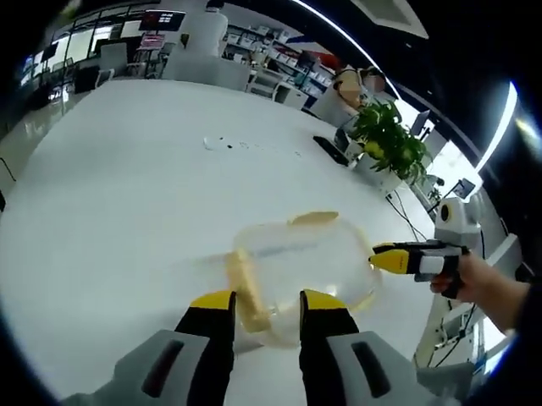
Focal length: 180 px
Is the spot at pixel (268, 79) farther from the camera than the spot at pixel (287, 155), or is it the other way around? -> the spot at pixel (268, 79)
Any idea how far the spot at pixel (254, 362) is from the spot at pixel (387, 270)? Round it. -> 17 cm
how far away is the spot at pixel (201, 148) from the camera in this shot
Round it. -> 31 cm
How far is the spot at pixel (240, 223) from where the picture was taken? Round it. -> 24 cm
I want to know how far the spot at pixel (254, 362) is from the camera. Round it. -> 13 cm
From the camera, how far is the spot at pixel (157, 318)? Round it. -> 12 cm
